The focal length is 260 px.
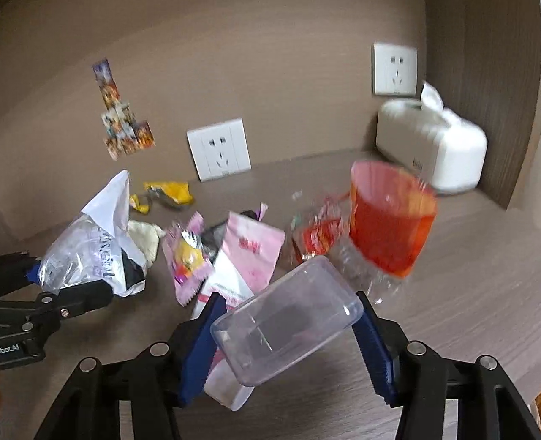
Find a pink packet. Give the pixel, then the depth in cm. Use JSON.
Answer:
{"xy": [247, 258], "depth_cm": 20.0}

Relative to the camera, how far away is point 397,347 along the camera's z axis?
0.228ft

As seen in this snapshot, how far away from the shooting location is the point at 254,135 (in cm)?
38.1

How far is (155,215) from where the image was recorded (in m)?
0.35

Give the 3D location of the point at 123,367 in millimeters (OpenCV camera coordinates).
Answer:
(-50, 47, 65)

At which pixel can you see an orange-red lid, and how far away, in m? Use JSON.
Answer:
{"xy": [390, 220], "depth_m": 0.136}

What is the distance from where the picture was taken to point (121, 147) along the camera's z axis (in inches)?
13.84

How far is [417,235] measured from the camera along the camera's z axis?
133 mm

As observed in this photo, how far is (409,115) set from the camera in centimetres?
29.8

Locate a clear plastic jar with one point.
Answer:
(289, 321)

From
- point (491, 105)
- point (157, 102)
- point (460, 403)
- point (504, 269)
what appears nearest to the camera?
point (460, 403)

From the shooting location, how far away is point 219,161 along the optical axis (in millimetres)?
389

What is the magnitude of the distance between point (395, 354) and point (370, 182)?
0.12 metres

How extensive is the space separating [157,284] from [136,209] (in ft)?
0.52

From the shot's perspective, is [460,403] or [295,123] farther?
[295,123]

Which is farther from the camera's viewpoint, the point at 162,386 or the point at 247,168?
the point at 247,168

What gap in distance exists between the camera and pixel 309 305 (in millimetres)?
88

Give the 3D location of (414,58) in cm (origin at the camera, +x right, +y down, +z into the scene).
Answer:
(22.9, -27.1, 31.7)

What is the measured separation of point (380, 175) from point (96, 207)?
193mm

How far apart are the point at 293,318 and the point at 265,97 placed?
0.34 m
